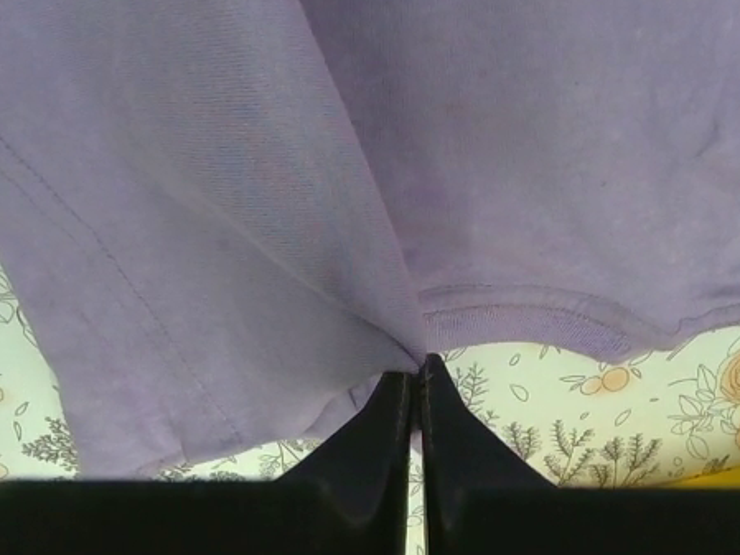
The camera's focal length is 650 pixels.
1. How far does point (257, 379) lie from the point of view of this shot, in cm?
22.2 cm
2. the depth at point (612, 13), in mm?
167 mm
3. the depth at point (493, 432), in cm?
9.0 cm
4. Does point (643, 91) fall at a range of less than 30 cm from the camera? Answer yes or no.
Yes
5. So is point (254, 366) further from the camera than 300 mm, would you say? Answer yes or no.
No
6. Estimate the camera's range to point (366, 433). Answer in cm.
9.2 cm
